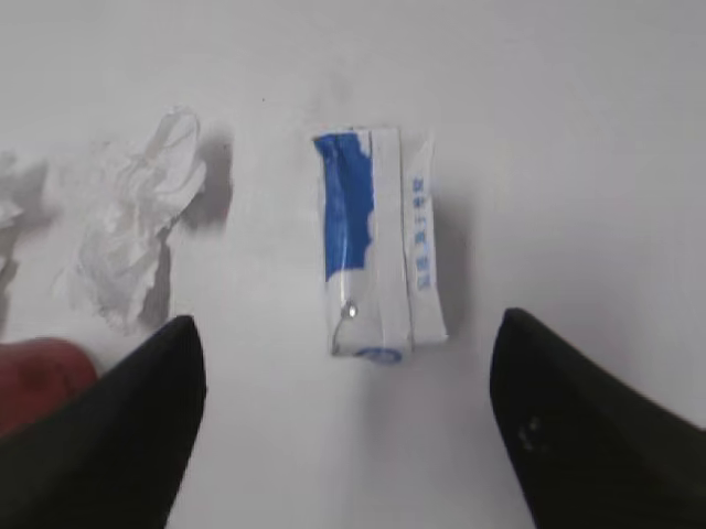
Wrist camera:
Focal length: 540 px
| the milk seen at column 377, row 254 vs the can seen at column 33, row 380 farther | The can |
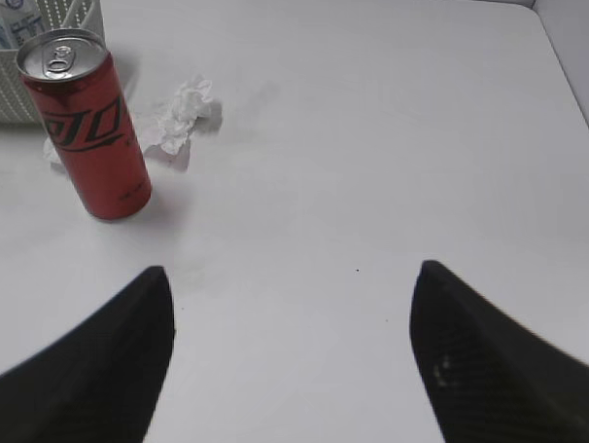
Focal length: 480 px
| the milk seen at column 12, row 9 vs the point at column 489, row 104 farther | The point at column 489, row 104 |
